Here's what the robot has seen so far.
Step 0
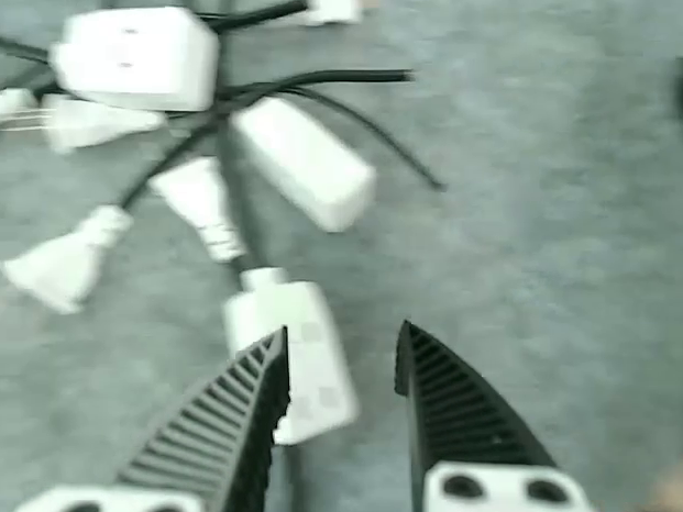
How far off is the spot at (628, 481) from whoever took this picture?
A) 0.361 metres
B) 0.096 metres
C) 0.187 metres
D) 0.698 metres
C)
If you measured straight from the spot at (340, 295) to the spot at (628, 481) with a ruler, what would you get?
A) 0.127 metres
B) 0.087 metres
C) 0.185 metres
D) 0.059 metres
A)
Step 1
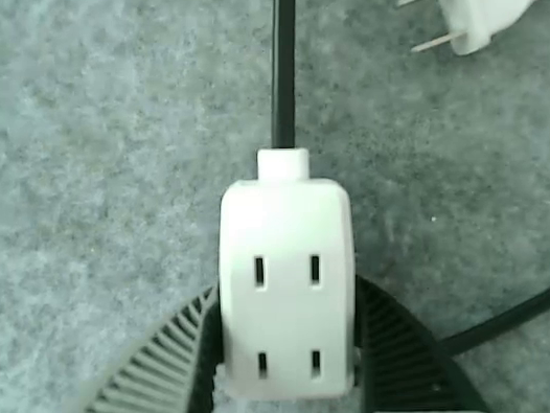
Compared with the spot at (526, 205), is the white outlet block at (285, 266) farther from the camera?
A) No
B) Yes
A)
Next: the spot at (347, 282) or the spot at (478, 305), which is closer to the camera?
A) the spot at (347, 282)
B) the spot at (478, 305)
A)
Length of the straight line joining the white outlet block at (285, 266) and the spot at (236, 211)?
0.015 metres
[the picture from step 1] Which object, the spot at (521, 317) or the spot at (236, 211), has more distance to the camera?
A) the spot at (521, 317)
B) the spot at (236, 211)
A)
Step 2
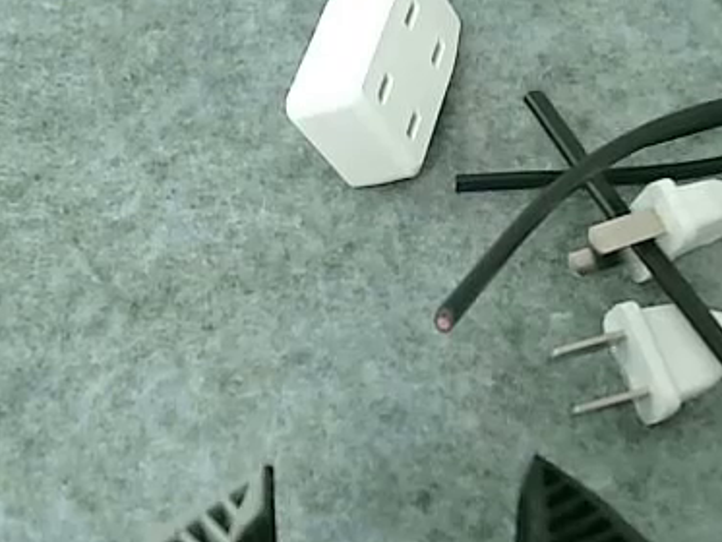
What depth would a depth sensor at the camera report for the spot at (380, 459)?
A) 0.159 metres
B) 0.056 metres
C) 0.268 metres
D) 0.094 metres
A)
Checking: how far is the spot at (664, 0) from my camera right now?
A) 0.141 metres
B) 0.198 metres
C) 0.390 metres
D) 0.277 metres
B)
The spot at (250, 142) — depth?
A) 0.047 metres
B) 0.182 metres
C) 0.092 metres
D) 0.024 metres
B)
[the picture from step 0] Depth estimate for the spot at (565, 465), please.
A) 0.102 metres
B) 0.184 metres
B)
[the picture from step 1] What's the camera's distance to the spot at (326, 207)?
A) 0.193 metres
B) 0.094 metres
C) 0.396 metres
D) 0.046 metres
B)
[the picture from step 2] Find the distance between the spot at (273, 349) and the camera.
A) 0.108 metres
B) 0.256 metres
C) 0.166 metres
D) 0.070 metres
C)
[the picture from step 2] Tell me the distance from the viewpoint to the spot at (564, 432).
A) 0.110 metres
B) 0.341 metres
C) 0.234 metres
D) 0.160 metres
D)
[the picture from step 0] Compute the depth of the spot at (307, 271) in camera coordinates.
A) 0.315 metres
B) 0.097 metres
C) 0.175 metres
C)
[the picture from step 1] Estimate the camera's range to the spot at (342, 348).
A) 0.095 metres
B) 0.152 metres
A)
